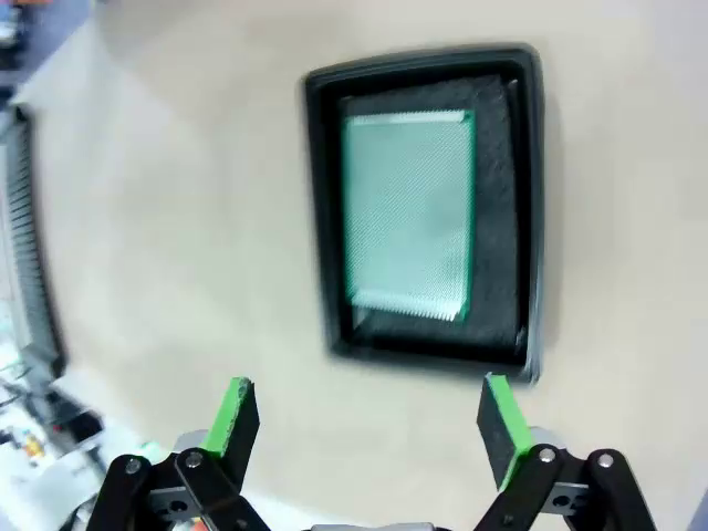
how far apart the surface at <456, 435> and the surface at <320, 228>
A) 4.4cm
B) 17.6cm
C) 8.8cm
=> B
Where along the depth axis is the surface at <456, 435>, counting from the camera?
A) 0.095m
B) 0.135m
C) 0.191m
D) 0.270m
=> D
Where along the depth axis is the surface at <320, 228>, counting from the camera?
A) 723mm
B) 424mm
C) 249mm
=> C
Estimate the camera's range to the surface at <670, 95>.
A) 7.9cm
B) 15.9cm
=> B
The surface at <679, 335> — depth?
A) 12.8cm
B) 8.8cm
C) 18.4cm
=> C
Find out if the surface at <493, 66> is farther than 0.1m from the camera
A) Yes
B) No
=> A
